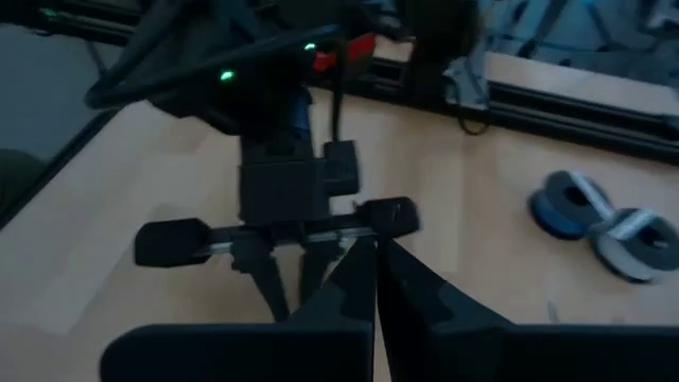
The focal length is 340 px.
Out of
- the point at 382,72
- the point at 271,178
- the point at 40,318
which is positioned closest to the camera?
the point at 271,178

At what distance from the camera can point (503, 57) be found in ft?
1.756

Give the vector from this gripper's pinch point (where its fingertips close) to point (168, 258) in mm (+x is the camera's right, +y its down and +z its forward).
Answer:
(-116, 22, 97)

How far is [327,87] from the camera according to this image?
465 millimetres

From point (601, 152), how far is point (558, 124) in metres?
0.067

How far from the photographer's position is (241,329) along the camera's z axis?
34mm

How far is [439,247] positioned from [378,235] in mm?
129

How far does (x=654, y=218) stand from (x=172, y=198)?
48.0 centimetres

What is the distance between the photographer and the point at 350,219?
25.3 centimetres

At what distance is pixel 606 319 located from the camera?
30.6 centimetres

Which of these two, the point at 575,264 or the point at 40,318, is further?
the point at 575,264

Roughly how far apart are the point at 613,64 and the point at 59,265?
2514mm

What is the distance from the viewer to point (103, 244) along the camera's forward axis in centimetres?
31.5

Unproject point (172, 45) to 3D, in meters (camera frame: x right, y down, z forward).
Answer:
(-0.076, -0.066, 0.152)

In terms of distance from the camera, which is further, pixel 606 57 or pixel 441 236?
pixel 606 57

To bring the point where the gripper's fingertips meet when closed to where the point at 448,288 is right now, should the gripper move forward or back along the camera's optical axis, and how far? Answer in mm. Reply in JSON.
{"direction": "back", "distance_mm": 39}

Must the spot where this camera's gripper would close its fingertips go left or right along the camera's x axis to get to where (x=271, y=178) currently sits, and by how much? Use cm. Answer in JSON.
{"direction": "left", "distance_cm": 5.1}

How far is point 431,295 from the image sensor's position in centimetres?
6.7

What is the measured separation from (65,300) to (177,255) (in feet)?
0.526

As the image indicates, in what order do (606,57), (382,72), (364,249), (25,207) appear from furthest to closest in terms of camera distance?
(606,57), (382,72), (25,207), (364,249)

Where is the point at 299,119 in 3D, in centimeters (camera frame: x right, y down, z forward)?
(-2.7, -4.6, 21.9)

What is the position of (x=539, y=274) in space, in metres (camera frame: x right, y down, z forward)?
(0.192, 0.081, 0.330)

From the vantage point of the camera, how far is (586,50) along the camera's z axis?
197.8 centimetres

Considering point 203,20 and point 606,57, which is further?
point 606,57

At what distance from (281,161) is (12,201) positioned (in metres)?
0.319

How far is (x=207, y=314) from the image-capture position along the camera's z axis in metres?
0.285

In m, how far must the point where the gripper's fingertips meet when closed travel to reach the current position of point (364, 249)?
0.019
